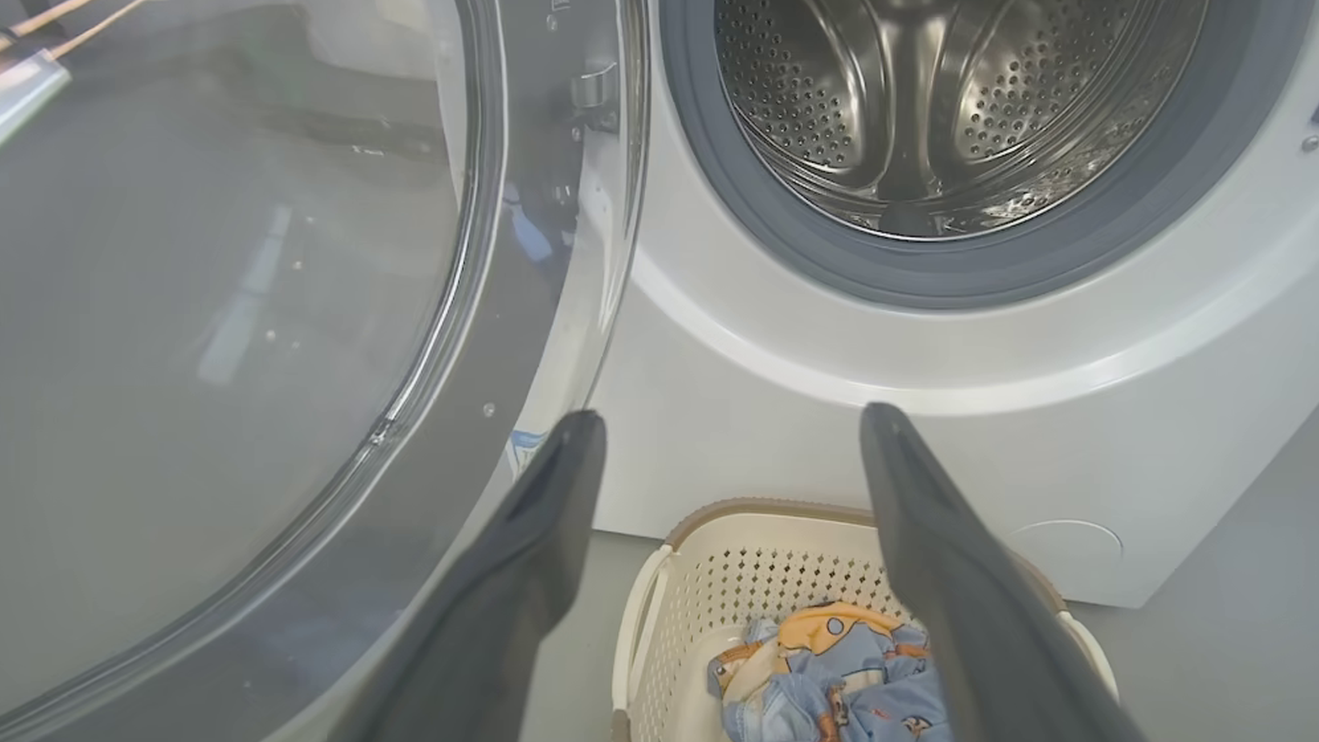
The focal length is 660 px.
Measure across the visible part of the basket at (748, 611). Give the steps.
True size ≈ 22.0 cm
Opposite edges: (611, 737), (858, 512)
Apparent size = √((858 - 611)² + (737 - 512)²) = 334 px
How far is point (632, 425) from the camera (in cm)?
48.7
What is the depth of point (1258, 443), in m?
0.438
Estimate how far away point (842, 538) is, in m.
0.486
